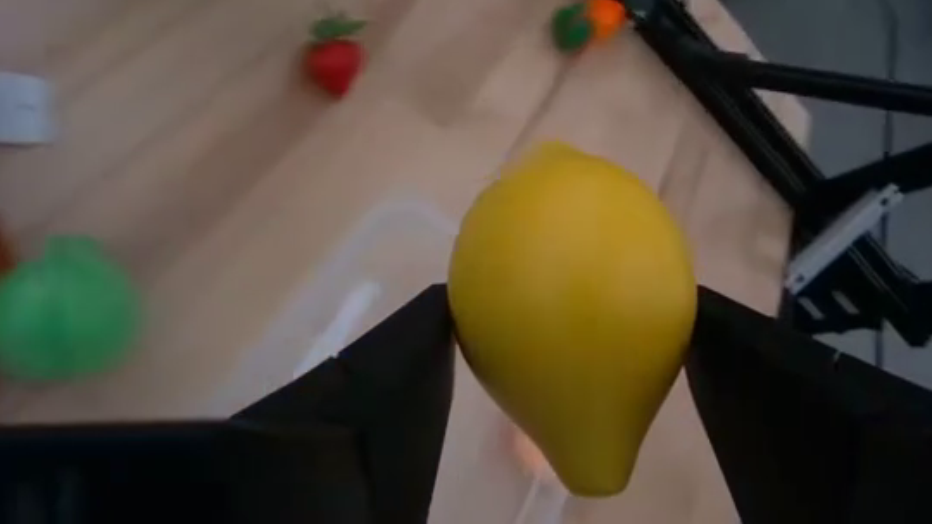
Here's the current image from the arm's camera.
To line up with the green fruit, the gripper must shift left.
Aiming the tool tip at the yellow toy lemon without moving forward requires 2 mm to the left and 14 mm up.
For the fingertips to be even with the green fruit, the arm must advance 89 mm.
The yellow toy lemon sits 84 mm from the camera.
